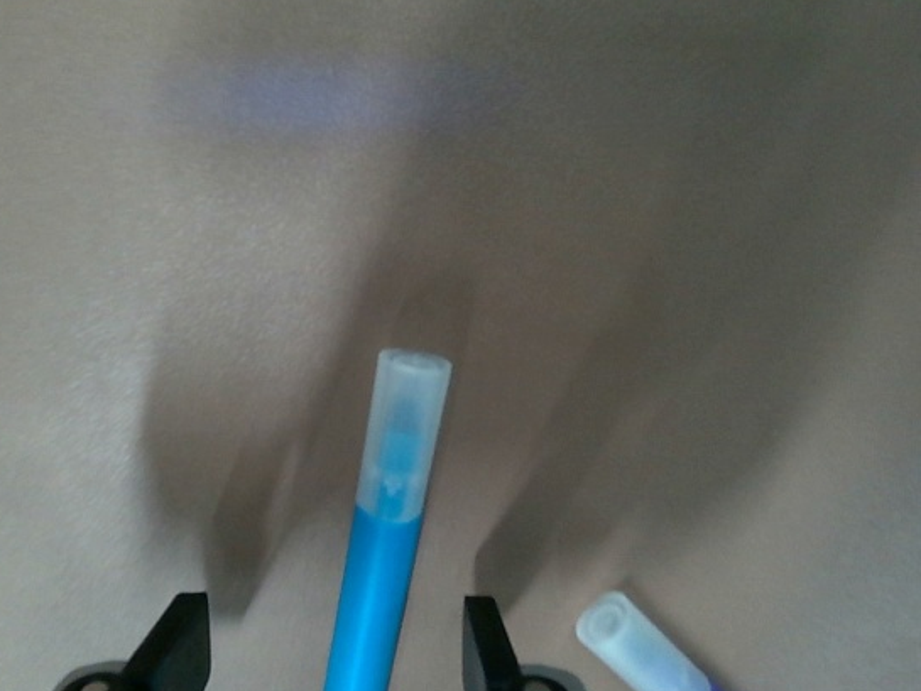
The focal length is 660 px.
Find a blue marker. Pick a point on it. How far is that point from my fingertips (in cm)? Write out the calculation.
Where the fingertips would meet: at (341, 627), depth ≈ 16.4 cm
Blue marker: at (411, 379), depth ≈ 14.4 cm
Forward = object depth − fingertip depth = 14.4 − 16.4 = -2.0 cm
Right of the fingertips ≈ 1.7 cm
Down from the fingertips ≈ -6.2 cm
Distance = √(forward² + right² + down²) = √((-2.0)² + 1.7² + (-6.2)²) = 6.7 cm
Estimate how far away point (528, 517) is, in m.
0.16
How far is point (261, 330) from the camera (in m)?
0.14
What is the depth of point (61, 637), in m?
0.17
